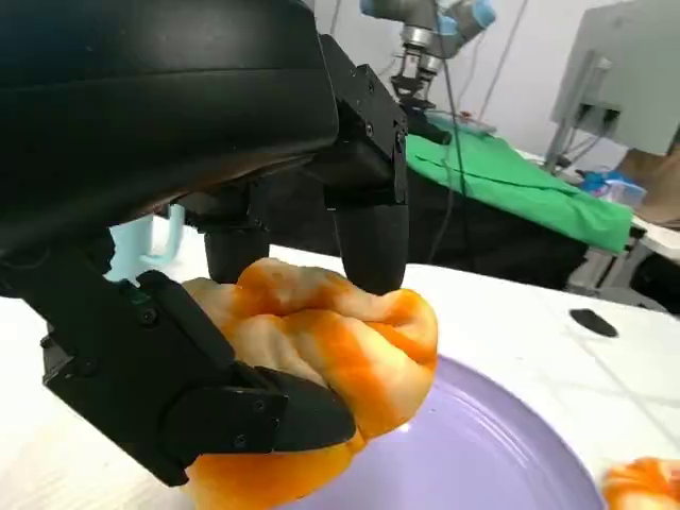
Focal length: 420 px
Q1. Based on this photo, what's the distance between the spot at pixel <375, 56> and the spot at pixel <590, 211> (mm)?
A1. 1481 mm

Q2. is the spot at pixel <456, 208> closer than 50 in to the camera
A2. Yes

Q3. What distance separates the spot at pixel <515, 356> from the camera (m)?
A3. 0.405 m

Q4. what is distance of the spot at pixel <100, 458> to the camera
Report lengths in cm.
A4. 20.8 cm

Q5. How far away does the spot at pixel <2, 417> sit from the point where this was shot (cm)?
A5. 21.4 cm

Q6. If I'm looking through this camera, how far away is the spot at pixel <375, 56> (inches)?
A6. 75.4 in

